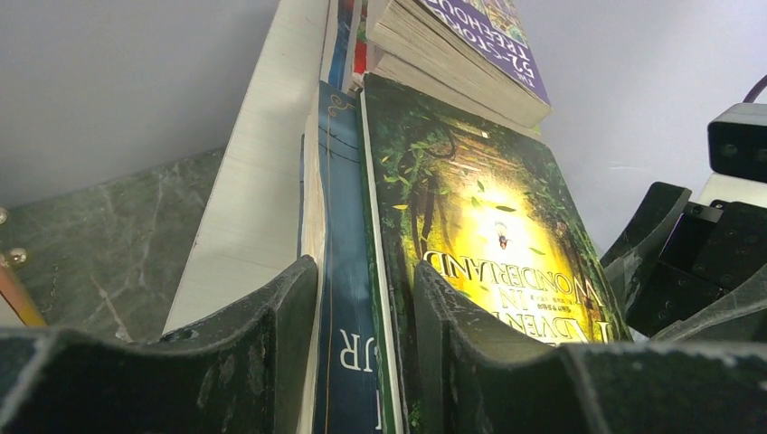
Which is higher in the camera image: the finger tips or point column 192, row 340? The finger tips
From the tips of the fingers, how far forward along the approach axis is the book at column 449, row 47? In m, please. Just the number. 0.133
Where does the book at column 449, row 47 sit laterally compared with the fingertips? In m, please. 0.042 right
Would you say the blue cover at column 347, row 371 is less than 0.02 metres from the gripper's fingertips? No
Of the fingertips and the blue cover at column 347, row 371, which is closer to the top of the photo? The fingertips
